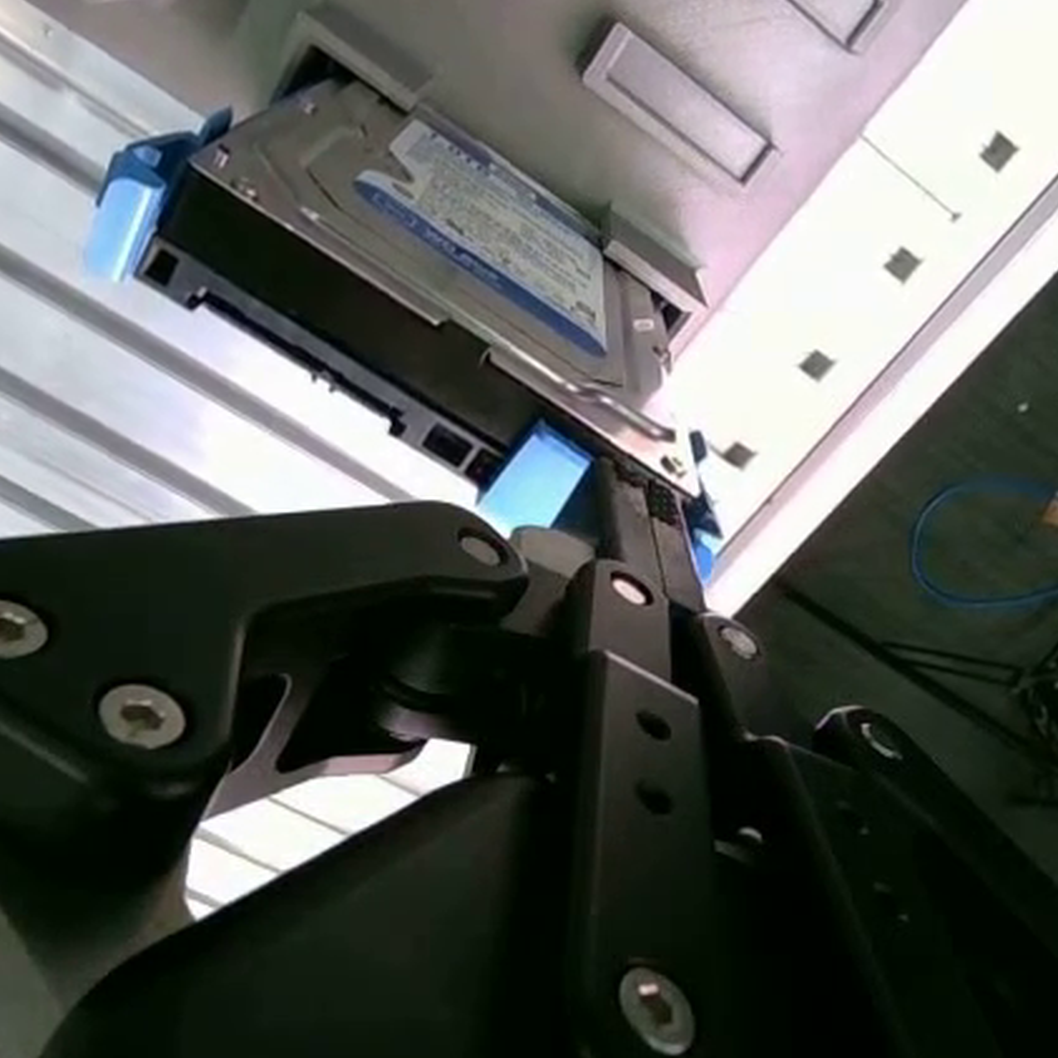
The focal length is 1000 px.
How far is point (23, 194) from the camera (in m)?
0.30
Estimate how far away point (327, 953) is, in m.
0.07
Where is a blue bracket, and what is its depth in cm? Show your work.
Position in the image: (139, 179)
Endpoints: (110, 158), (167, 196)
Apparent size = sqrt((167 - 110)^2 + (196 - 158)^2) = 69 px
True size ≈ 1.0 cm
Distance from the camera = focal length * true size / apparent size = 1000 * 1.0 / 69 = 14.5 cm
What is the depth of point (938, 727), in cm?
144.9
